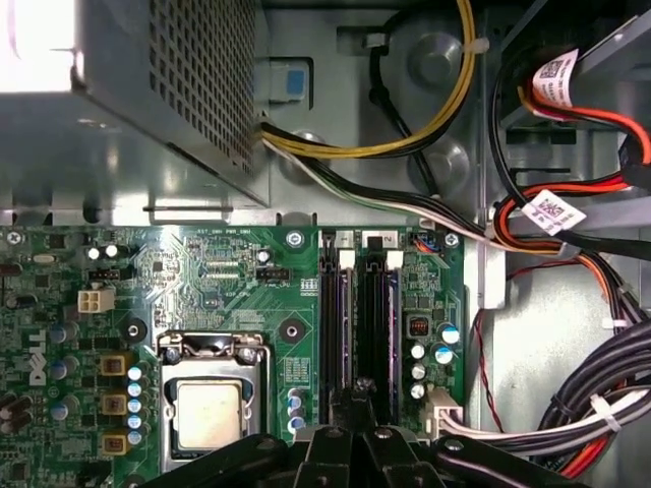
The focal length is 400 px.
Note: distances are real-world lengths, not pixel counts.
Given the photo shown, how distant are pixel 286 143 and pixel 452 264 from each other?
0.305 feet

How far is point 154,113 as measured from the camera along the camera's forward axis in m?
0.068

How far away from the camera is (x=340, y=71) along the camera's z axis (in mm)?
197

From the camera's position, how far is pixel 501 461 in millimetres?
97

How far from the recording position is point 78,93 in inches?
1.91

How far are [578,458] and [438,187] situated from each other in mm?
121

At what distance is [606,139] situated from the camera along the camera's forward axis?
191mm

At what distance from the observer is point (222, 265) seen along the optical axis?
0.189m

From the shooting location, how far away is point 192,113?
0.288ft

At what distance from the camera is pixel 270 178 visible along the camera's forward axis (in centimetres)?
19.7

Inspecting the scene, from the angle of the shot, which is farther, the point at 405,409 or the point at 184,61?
the point at 405,409

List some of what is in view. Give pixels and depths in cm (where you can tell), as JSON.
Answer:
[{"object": "ram", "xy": [380, 315], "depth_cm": 17.4}, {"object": "cables", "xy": [599, 397]}, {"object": "socket", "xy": [212, 412], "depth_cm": 18.3}, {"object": "board", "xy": [203, 276], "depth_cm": 18.9}]

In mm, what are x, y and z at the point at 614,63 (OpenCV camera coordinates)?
(88, -56, 121)

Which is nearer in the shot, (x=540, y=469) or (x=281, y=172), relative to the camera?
(x=540, y=469)

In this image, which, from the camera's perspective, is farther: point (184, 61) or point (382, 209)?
point (382, 209)

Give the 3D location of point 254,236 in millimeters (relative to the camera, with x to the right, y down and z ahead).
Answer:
(-33, -6, 189)

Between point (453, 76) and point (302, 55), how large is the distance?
0.075 m

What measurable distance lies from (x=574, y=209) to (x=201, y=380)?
0.531ft
